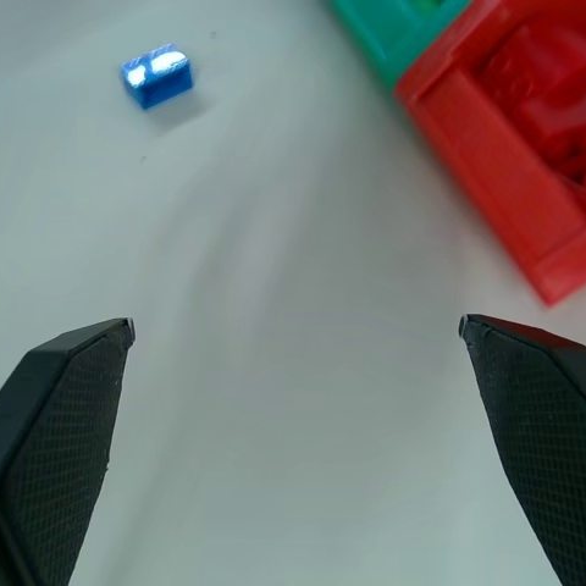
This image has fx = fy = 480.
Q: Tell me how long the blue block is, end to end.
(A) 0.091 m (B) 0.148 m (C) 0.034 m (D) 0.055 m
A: (C)
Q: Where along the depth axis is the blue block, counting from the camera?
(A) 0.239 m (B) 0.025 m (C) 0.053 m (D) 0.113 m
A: (A)
